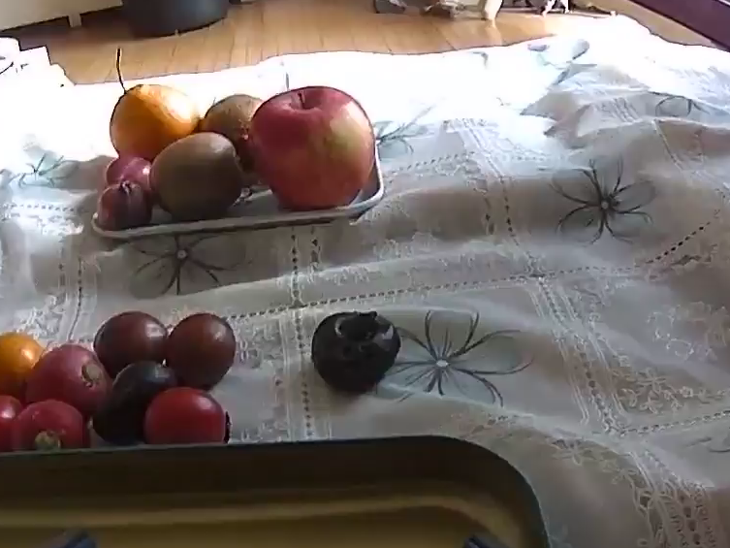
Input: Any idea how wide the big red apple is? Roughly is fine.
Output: 7 centimetres.
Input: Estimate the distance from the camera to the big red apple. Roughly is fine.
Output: 40 centimetres.
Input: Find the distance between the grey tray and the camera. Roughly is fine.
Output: 45 centimetres.
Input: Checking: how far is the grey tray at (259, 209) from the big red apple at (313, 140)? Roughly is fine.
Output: 7 centimetres.
